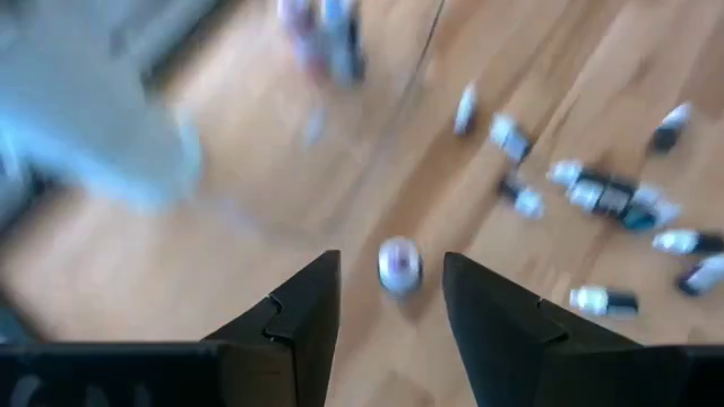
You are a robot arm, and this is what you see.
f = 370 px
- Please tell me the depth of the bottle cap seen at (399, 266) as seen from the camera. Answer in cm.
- 34.3 centimeters
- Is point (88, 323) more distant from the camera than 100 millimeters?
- Yes
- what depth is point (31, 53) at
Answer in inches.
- 9.0 inches
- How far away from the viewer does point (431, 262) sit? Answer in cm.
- 34.2 centimeters
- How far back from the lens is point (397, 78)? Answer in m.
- 0.405 meters
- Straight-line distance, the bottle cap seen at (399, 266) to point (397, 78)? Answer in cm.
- 20.7 centimeters
